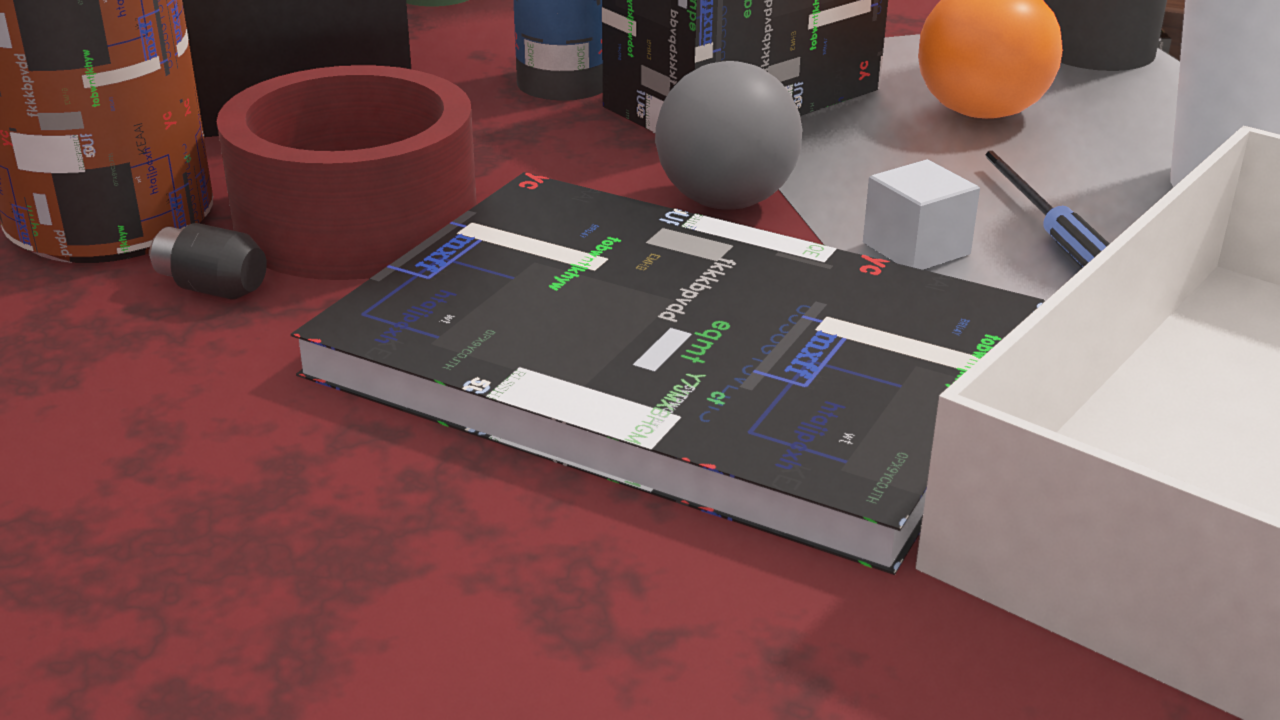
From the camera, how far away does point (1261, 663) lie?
0.36 metres

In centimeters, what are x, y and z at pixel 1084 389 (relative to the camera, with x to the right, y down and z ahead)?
(14.4, 1.0, 48.4)

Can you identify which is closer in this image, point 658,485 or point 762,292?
point 658,485

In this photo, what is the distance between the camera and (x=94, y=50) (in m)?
0.53

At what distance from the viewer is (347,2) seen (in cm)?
65.7

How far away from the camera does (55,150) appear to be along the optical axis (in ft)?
1.78

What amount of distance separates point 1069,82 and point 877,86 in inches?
3.85

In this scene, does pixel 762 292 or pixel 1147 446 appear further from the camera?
pixel 762 292

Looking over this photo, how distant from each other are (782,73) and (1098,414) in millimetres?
258

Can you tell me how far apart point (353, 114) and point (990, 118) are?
0.29 metres

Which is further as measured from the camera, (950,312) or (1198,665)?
(950,312)

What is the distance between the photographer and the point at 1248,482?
45.3cm

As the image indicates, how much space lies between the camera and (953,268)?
0.57m

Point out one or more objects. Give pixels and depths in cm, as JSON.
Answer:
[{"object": "ball", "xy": [728, 135], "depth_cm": 57.6}, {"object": "cube", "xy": [920, 215], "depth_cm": 55.6}]

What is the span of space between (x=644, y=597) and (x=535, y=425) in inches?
3.00

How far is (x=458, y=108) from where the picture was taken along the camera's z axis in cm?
58.2

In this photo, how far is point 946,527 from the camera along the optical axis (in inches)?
16.10

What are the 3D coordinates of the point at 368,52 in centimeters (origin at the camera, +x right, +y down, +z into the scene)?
(-12.2, -13.8, 67.1)
